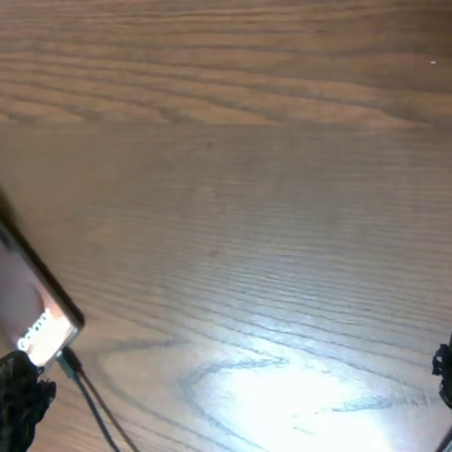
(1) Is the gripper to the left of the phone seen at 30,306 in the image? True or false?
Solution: False.
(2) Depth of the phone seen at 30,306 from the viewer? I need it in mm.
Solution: 386 millimeters.
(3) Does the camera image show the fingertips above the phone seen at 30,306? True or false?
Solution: False.
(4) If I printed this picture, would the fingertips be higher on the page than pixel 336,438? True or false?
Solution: True.
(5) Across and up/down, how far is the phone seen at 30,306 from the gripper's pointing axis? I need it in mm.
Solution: 187 millimeters to the left, 161 millimeters down.
